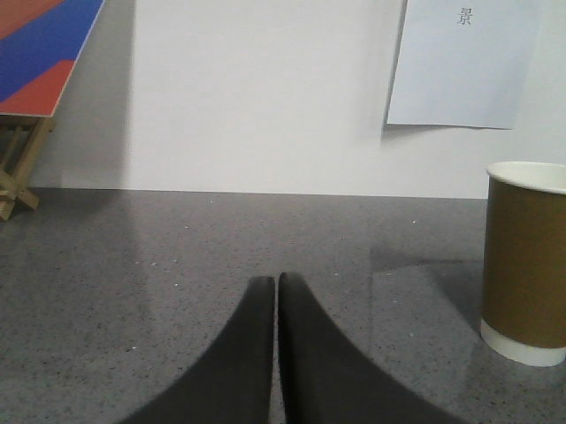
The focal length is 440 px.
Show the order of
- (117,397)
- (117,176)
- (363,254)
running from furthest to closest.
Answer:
(117,176) > (363,254) > (117,397)

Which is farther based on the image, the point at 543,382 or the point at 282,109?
the point at 282,109

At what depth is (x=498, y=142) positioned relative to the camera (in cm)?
68.4

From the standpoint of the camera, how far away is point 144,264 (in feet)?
1.443

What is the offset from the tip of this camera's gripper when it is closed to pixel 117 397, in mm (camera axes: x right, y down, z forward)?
(-95, 92, 146)

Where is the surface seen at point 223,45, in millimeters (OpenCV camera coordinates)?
(-74, -217, 638)

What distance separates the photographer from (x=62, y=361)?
29.6cm

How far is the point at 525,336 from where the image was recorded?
1.010ft

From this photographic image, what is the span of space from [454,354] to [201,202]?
1.339ft

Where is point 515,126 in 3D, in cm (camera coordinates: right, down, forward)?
(36.8, -10.4, 67.7)

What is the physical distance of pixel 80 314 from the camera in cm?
35.3

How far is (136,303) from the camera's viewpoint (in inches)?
14.55

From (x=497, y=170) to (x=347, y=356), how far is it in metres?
0.301

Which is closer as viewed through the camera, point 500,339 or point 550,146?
point 500,339

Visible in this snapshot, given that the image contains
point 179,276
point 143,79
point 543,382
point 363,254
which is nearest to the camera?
point 543,382

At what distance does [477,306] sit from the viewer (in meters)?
0.389

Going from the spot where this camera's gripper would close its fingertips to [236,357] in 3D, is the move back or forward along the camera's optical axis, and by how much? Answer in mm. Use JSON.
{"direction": "back", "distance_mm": 43}

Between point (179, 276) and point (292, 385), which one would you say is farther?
point (179, 276)

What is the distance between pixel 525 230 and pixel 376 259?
0.198m

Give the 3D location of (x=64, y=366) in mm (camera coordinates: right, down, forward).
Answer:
(-139, 113, 292)

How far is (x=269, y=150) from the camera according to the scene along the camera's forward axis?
0.687 metres

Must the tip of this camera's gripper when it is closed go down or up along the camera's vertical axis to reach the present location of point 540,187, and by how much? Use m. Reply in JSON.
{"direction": "up", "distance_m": 0.034}

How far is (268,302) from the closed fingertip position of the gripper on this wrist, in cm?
2.2

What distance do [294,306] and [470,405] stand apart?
236 mm

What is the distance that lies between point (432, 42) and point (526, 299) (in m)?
0.433

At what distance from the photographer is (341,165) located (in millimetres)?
694

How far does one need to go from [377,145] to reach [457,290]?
31.5 centimetres
